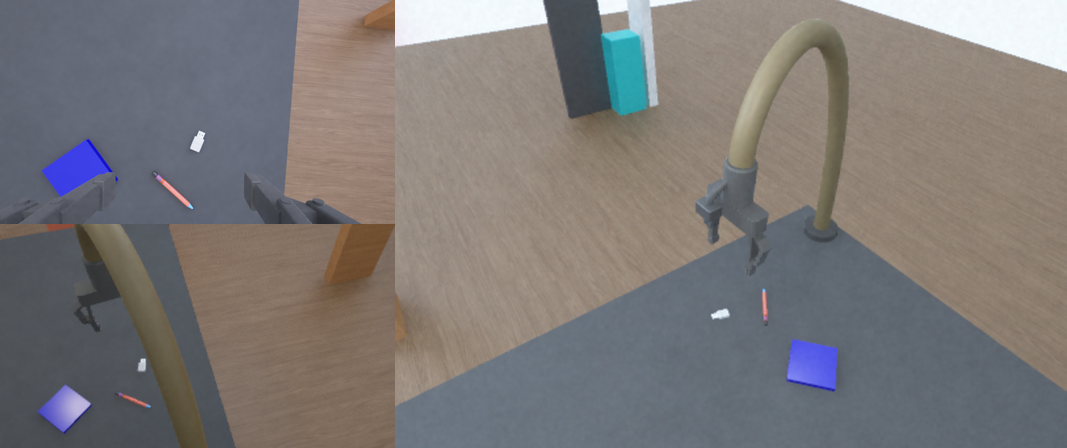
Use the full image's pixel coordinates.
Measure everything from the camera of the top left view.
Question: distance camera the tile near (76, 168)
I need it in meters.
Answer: 0.296 m

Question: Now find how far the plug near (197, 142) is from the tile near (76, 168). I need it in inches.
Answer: 8.5 in

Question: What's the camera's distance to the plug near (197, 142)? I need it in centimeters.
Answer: 30.9 cm

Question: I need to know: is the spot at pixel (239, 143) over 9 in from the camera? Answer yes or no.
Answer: yes

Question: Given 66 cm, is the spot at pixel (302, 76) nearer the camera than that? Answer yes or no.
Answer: no

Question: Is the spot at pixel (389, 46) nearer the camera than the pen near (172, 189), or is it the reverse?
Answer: the pen near (172, 189)

